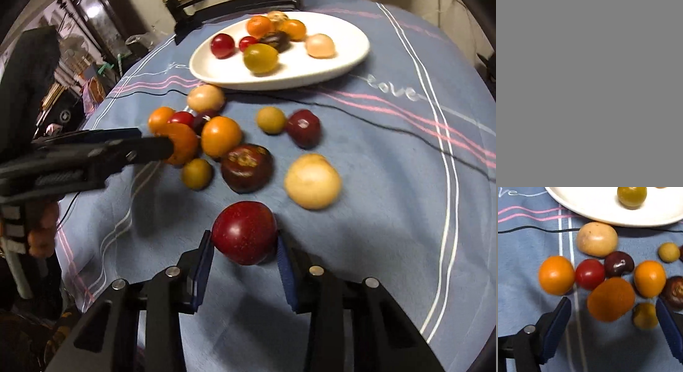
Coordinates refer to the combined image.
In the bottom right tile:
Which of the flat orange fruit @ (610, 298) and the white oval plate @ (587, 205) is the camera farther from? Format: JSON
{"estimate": "white oval plate"}
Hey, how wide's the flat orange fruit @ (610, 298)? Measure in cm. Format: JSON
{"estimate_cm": 4.4}
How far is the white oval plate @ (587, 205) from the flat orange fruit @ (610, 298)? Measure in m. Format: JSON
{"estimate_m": 0.132}
